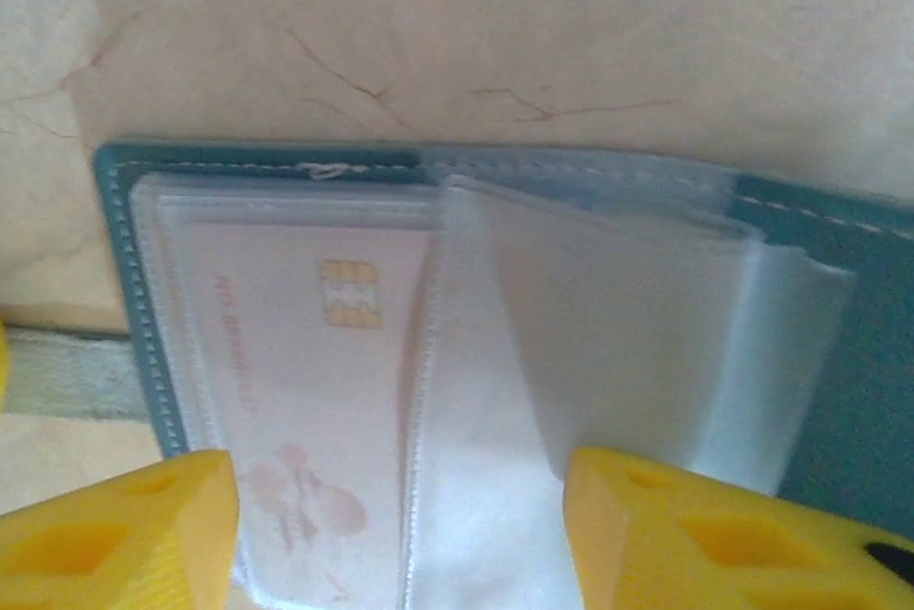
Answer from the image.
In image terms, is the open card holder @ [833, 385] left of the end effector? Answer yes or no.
no
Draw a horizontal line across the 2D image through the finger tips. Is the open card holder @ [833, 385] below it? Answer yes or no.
no
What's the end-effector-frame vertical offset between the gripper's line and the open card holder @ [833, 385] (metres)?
up by 0.014 metres
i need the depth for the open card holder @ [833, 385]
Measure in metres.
roughly 0.090 metres
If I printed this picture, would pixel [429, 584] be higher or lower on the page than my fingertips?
lower
